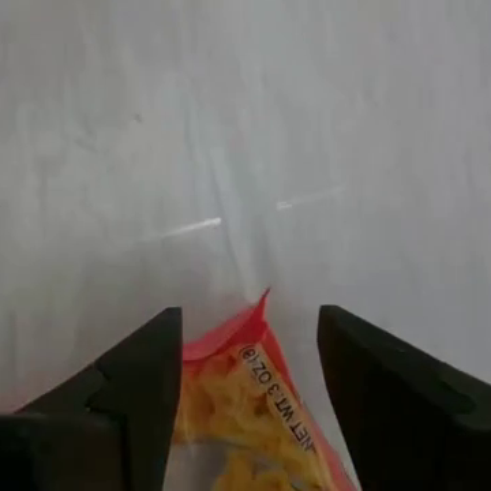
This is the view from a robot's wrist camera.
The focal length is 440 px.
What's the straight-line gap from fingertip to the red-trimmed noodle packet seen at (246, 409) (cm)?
2.1

